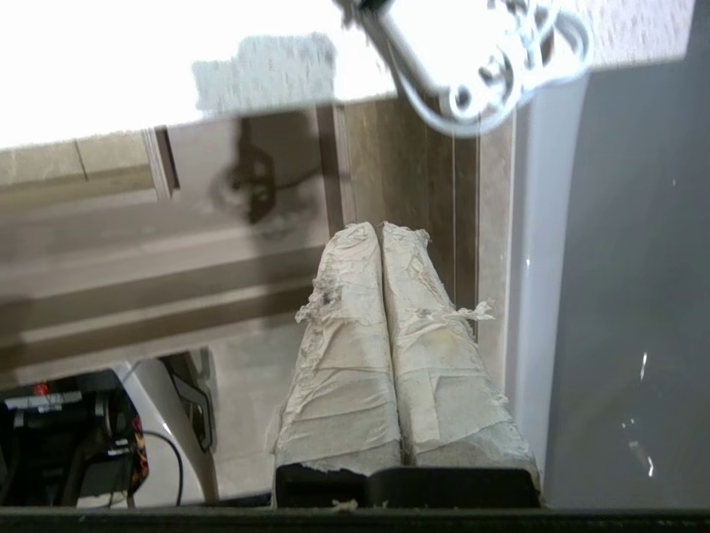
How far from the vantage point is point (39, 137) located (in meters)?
0.215

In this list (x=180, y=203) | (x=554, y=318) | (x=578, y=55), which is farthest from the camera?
(x=180, y=203)

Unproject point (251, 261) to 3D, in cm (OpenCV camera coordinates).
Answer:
(-19.0, -0.9, 86.5)

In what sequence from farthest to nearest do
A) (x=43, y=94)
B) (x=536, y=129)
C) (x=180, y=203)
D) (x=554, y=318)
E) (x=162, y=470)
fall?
(x=162, y=470) > (x=180, y=203) > (x=554, y=318) > (x=536, y=129) > (x=43, y=94)

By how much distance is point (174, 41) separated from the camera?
8.53 inches

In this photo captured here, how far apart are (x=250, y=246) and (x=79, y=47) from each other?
2.147ft

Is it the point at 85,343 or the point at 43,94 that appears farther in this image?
the point at 85,343

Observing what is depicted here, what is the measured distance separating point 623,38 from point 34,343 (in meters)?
0.806

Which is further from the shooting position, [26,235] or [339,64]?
[26,235]

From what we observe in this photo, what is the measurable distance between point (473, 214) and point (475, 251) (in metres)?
0.049

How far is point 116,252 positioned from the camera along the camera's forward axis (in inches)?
31.17

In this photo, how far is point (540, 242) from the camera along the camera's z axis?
0.613 m

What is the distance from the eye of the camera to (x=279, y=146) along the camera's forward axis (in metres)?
0.807

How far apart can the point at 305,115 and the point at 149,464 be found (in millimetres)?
798

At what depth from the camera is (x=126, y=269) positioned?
2.648 ft

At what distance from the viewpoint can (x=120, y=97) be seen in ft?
0.713

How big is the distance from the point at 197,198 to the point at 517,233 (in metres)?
0.512

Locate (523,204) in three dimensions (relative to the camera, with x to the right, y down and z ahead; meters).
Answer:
(0.207, -0.076, 0.595)

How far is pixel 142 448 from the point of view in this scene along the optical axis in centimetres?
100.2

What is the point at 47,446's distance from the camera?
3.299 feet

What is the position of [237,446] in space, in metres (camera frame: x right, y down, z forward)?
(-0.317, 0.479, 1.263)

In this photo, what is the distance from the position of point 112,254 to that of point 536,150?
2.202 feet

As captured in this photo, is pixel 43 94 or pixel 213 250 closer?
pixel 43 94
